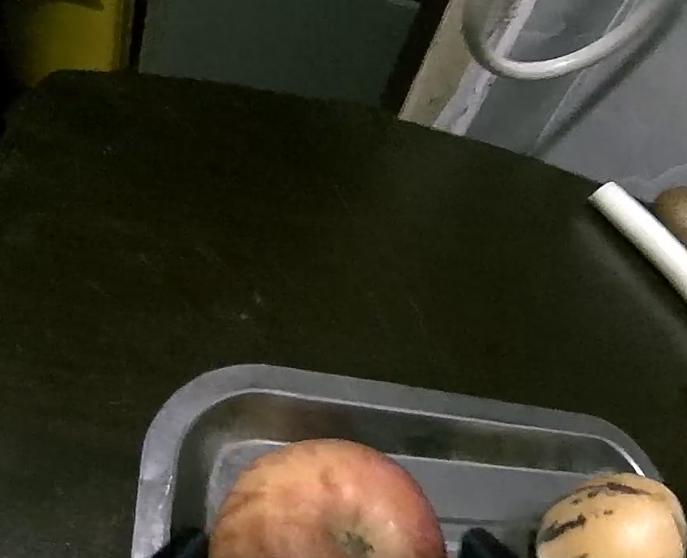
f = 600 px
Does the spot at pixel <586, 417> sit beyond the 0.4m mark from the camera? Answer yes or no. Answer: no
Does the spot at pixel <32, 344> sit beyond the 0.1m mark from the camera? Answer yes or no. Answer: yes
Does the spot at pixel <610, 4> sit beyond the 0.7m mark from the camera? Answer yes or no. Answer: no
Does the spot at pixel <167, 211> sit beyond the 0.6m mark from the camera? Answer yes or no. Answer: no
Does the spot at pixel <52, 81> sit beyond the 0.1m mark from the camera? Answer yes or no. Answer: yes
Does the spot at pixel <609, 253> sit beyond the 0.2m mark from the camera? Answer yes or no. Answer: yes
